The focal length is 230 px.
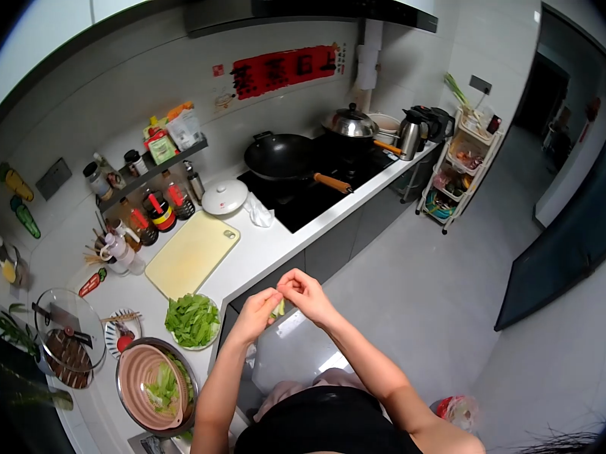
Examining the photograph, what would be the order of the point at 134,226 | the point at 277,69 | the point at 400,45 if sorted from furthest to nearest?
the point at 400,45, the point at 277,69, the point at 134,226

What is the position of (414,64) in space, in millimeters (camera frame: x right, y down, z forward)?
(662, -981, 1032)

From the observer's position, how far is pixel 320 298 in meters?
0.410

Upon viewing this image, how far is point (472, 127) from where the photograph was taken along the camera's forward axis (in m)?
1.168

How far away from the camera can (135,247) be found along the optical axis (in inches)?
34.00

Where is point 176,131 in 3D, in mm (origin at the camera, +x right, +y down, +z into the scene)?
(-443, -330, 677)

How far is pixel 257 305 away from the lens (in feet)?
1.332

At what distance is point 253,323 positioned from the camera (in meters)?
0.388

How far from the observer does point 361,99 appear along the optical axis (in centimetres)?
129.6

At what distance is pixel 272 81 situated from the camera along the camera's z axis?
914mm

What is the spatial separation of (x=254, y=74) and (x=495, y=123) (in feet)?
5.318

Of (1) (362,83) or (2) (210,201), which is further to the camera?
(1) (362,83)

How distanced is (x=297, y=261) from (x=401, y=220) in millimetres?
1229

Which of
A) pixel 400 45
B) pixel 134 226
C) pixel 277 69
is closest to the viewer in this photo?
pixel 134 226

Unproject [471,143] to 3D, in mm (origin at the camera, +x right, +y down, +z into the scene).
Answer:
(1272, -634, 1348)

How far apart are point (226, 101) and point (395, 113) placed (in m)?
1.103

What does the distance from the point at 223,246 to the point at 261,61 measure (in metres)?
0.793

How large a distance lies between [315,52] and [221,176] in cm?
79.4

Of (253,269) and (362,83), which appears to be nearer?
(253,269)

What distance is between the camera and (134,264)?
2.585 ft

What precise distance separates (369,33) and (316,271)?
55.79 inches

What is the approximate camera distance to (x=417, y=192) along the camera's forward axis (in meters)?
1.899
